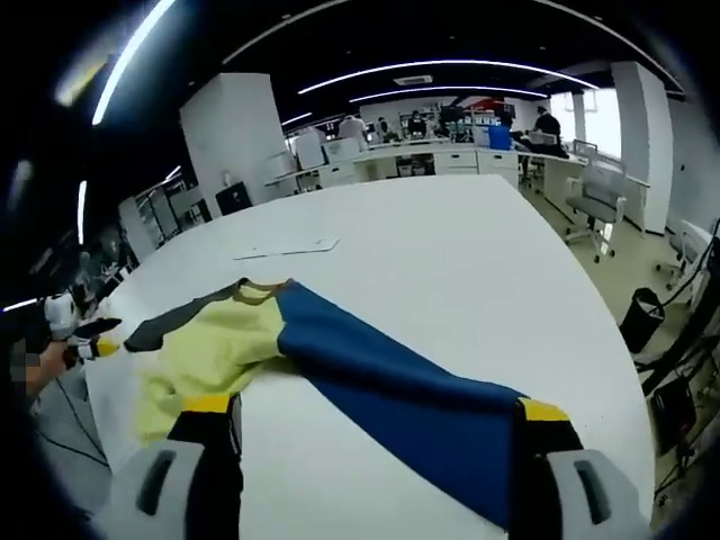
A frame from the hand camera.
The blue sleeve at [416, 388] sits 7.4in from the camera.
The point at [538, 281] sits 10.5in from the camera.
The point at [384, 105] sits 188.1in from the camera.
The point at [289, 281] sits 14.6in from the camera.
